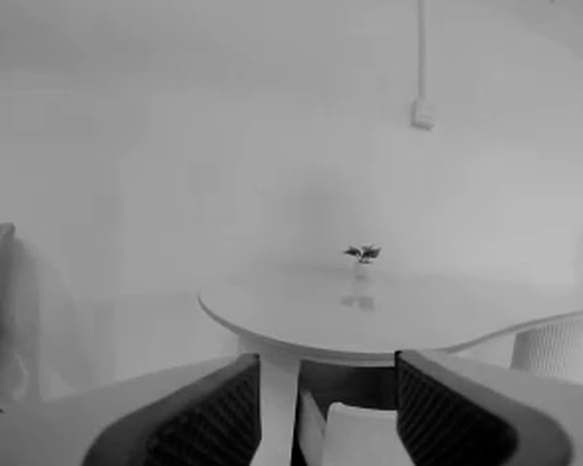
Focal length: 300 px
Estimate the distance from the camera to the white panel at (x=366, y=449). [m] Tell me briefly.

0.274 metres, roughly.

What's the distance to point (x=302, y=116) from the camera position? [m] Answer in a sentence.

Its depth is about 0.906 metres.

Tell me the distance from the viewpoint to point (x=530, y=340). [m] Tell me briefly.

0.686 metres or so.

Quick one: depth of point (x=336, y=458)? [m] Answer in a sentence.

It's about 0.290 metres away.

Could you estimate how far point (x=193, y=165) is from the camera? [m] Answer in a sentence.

I'd say 0.869 metres.

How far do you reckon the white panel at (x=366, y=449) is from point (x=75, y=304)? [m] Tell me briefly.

Straight line: 0.923 metres.

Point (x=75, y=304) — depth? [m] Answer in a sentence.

The camera is 0.832 metres from point (x=75, y=304).

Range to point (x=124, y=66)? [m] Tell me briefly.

Depth: 0.828 metres.

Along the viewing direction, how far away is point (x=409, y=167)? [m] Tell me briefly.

Looks like 0.958 metres.

